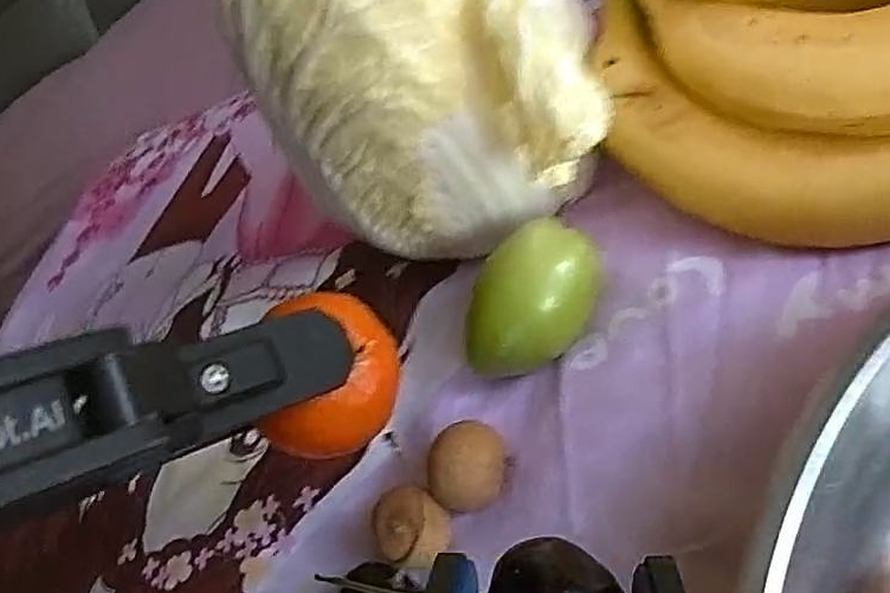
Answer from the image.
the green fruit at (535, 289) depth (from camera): 0.22 m
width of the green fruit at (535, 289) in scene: 0.04 m
